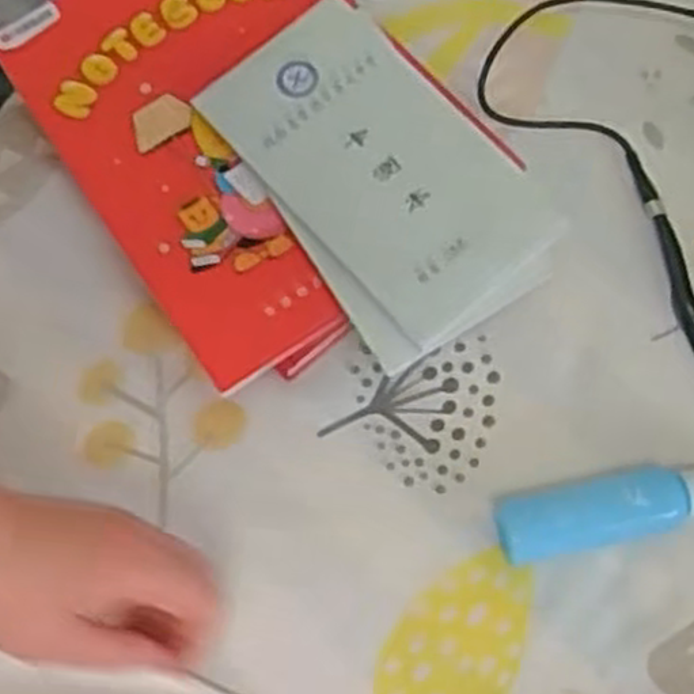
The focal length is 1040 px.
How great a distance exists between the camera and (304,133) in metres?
0.567

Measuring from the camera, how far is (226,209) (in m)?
0.561

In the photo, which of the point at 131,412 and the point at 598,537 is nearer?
the point at 598,537

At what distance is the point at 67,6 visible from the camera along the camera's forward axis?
609 mm

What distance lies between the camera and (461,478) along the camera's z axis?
52.5cm

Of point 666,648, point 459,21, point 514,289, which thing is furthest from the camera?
point 459,21

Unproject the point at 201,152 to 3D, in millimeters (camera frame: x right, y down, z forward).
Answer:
(-80, -107, 574)

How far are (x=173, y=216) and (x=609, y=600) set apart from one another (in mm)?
297

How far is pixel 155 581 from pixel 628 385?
26.2cm

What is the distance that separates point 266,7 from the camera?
0.604 meters

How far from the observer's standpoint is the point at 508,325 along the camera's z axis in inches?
21.49

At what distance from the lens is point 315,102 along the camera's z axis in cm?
57.3

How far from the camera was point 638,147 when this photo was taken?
1.890ft

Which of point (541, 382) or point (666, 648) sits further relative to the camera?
point (541, 382)

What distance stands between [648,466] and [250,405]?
20.3 cm

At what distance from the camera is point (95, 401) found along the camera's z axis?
1.776 ft

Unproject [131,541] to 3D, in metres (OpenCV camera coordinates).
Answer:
(-0.088, 0.080, 0.427)

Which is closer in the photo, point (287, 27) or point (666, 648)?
point (666, 648)

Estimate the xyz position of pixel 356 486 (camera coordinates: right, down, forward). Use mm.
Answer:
(5, 71, 527)

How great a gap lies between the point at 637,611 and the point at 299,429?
7.36 inches

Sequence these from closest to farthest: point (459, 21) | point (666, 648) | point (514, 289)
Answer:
point (666, 648) → point (514, 289) → point (459, 21)

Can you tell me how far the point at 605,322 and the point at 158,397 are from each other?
0.779ft

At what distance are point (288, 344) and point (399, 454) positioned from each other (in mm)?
81
